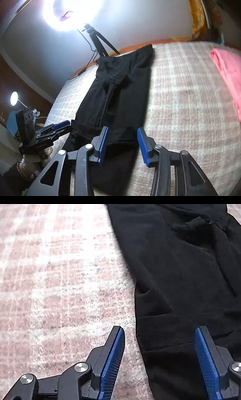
> I'd like the distance from the camera to the long black garment located at [188, 267]. In mm, please.
172 millimetres
> Can you tell how far the pink plaid bed cover located at [17, 274] is from the camera? In mm, please.
159 millimetres
> I'm checking: the spot at [52, 216] further than 130 millimetres from the camera? (yes/no)
yes
> Estimate depth: the spot at [54, 227]. In mm, please.
196 millimetres
> nearer the camera? the spot at [152, 308] or the spot at [65, 236]
the spot at [152, 308]
> how far apart the pink plaid bed cover located at [17, 274] and the spot at [54, 227]
In mm, please.
72 millimetres
> Work out how far the spot at [127, 230] is from the camera's viewpoint. In mm, please.
190 millimetres
> Estimate the distance from the camera to the spot at [181, 330]. In mm, please.
134 millimetres
